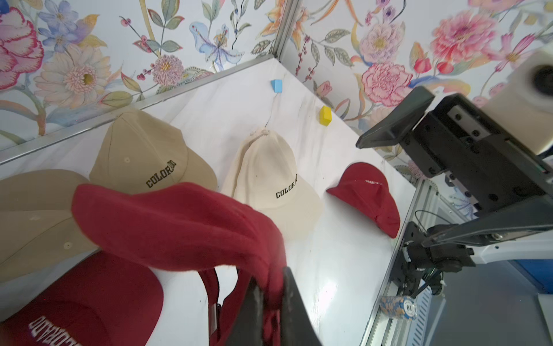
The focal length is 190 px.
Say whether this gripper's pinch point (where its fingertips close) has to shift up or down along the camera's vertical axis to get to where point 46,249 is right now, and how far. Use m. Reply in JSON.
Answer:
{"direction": "down", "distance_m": 0.045}

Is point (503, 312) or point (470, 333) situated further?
point (503, 312)

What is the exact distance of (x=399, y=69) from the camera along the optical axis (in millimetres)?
607

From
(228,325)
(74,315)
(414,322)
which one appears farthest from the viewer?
(414,322)

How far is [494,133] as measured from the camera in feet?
0.545

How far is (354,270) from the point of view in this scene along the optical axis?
468 millimetres

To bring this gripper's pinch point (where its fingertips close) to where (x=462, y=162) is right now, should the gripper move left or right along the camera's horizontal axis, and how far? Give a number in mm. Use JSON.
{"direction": "right", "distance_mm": 179}

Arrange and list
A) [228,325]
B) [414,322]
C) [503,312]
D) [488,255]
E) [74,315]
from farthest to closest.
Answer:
1. [503,312]
2. [414,322]
3. [488,255]
4. [74,315]
5. [228,325]

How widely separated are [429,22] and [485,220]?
22.68 inches

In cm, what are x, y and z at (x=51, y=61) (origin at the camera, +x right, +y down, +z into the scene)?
(-39.6, -17.9, 34.5)

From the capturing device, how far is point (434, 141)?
0.664ft

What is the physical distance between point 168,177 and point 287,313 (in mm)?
380

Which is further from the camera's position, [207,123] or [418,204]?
[418,204]

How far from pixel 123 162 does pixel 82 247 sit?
0.126 metres

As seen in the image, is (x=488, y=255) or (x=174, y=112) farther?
(x=174, y=112)

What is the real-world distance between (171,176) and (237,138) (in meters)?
0.205

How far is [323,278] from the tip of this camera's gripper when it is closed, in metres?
0.400

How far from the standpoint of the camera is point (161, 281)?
1.111 feet

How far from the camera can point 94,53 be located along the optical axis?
1.259 ft

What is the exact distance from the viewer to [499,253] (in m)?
0.374

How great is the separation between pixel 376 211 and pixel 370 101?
1.403 ft

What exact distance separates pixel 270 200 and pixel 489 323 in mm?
676

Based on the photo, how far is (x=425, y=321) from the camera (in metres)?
0.463

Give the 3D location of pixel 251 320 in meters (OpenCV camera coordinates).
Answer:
(-0.007, 0.047, 0.064)

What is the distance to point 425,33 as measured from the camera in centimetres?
52.8

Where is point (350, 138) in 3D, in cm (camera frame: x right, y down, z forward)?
(27.6, -10.2, 69.7)

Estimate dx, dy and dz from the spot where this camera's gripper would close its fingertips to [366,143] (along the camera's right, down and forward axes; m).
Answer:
(0.093, -0.074, 0.101)
